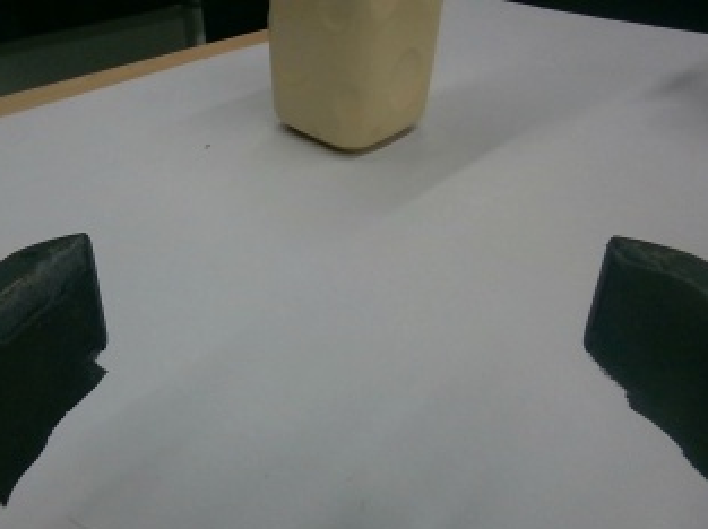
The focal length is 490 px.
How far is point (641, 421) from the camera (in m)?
0.164
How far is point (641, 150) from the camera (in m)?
0.313
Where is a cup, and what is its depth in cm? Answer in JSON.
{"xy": [356, 68], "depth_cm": 26.5}
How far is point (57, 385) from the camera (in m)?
0.076
